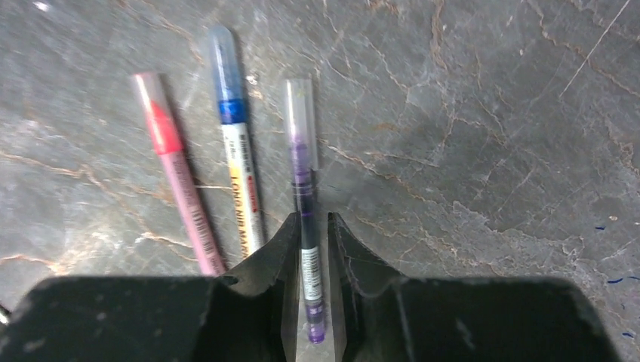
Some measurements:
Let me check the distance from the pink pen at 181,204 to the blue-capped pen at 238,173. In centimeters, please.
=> distance from the pink pen at 181,204 to the blue-capped pen at 238,173 is roughly 3.5 cm
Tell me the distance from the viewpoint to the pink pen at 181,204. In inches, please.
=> The pink pen at 181,204 lies at roughly 6.5 in from the camera.
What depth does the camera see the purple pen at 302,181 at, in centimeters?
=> The purple pen at 302,181 has a depth from the camera of 16.2 cm.
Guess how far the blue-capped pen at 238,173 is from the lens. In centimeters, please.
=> The camera sees the blue-capped pen at 238,173 at a depth of 15.7 cm.
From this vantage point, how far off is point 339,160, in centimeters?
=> From the lens, point 339,160 is about 16.2 cm away.
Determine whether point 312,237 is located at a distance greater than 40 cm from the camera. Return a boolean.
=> false
